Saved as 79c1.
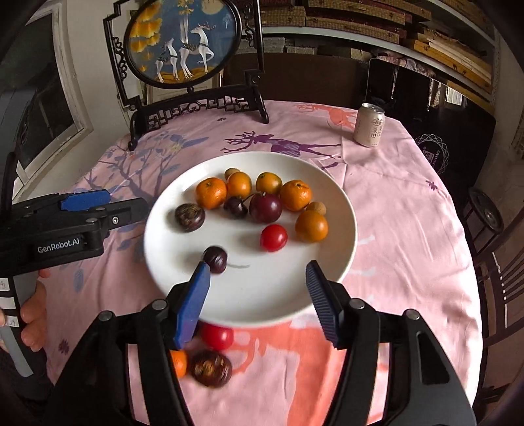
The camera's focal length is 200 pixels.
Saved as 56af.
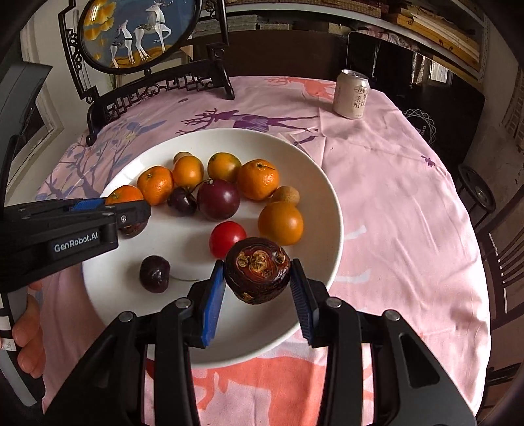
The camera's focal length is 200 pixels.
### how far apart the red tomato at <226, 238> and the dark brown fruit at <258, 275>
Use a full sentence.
A string stretched from the red tomato at <226, 238> to the dark brown fruit at <258, 275> would measure 2.2 inches.

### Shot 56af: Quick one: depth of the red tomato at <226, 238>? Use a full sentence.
The image puts the red tomato at <226, 238> at a depth of 6.1 inches.

